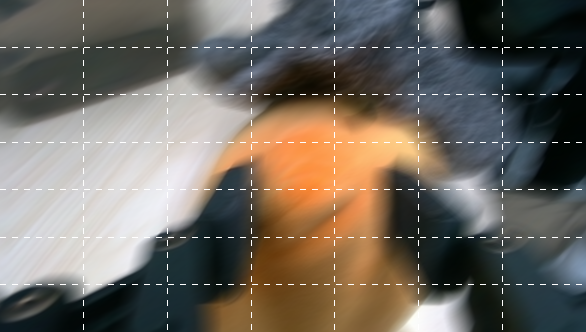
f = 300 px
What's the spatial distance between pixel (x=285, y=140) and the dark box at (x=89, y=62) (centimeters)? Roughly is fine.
26 centimetres
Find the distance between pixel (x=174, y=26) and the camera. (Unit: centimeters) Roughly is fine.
29 centimetres
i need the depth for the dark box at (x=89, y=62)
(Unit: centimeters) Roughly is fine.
27 centimetres
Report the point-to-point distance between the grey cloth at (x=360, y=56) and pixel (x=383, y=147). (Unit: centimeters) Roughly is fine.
3 centimetres
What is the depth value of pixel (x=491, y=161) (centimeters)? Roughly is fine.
15 centimetres
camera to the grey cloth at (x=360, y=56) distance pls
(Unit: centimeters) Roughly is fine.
11 centimetres
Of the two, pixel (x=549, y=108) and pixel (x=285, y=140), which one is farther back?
pixel (x=549, y=108)
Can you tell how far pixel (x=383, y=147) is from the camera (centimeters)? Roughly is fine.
10 centimetres
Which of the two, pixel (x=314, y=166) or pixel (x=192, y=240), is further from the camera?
pixel (x=314, y=166)
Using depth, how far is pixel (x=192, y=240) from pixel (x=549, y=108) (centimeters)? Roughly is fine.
160 centimetres
